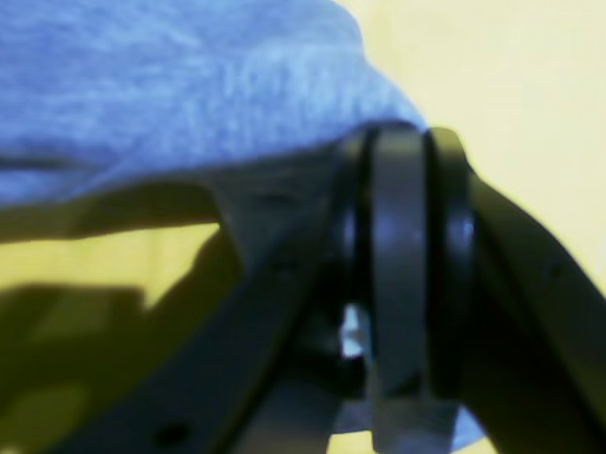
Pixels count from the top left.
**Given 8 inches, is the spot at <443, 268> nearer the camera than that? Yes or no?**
Yes.

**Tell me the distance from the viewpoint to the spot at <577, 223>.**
11.4 inches.

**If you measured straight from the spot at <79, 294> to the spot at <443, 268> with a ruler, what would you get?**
4.5 inches.

